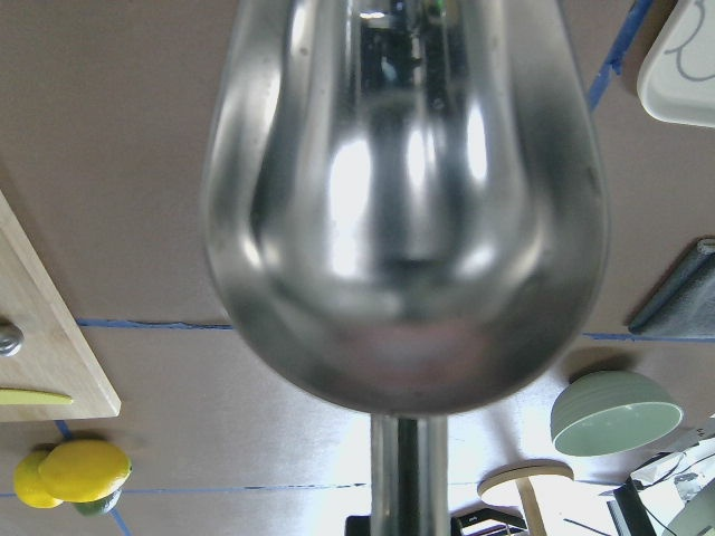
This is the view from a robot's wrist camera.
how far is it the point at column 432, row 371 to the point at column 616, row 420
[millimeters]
~551 millimeters

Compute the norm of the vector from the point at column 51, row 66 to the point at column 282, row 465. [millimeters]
I'd say 562 millimeters.

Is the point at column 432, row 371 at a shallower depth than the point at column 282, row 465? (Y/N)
Y

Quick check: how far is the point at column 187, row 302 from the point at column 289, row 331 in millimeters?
Somewhere around 308 millimeters.

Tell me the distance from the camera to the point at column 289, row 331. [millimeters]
Around 132 millimeters.

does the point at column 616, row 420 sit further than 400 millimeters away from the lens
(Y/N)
Y

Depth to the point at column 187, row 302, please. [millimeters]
The camera is 415 millimeters from the point at column 187, row 302.

